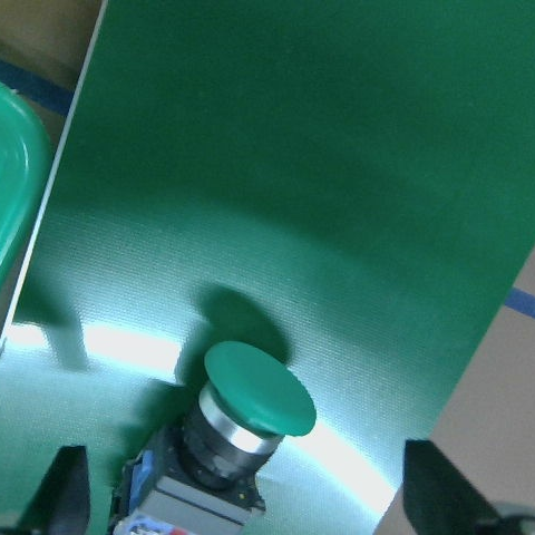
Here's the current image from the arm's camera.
The distance from the gripper fingertips to the green button is what?
1.0 in.
